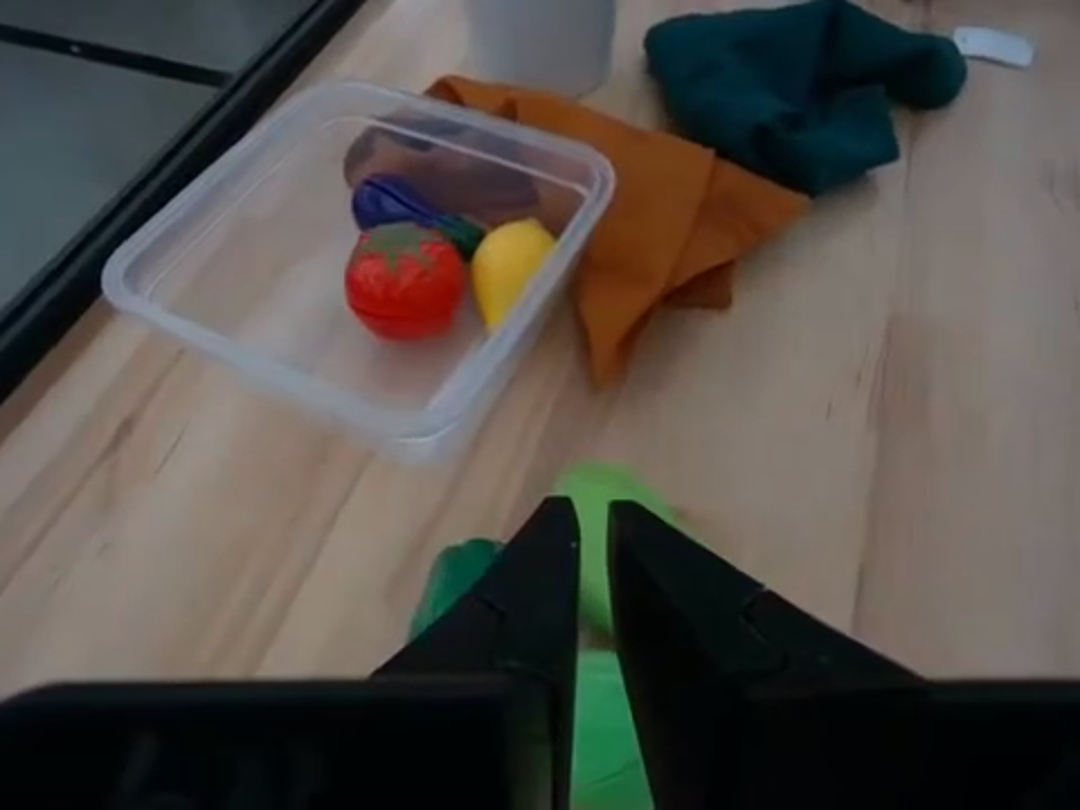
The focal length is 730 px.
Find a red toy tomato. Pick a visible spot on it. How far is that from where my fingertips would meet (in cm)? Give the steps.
Where the fingertips would meet: pixel (594, 540), depth ≈ 11.0 cm
Red toy tomato: pixel (403, 266), depth ≈ 32.0 cm
Ahead = object depth - fingertip depth = 32.0 - 11.0 = 21.0 cm
Right of the fingertips ≈ -6.4 cm
Down from the fingertips ≈ -8.3 cm
Straight-line distance = √(ahead² + right² + down²) = √(21.0² + (-6.4)² + (-8.3)²) = 23.5 cm
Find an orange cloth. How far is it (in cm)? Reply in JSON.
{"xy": [694, 212], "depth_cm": 33.3}
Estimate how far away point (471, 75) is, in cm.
48.7
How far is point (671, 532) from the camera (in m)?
0.093
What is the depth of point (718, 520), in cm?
30.0
